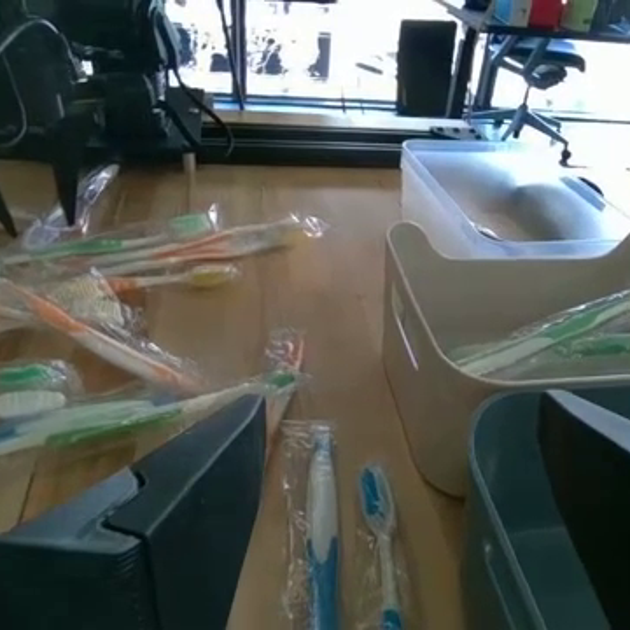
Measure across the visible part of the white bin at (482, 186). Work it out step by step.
Real span ≈ 16.1 cm
Edges: (403, 198), (602, 198)
Span in pixels = 602 - 403 = 199 px
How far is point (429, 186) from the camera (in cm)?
42.8
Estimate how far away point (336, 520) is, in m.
0.247
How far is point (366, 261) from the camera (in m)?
0.441
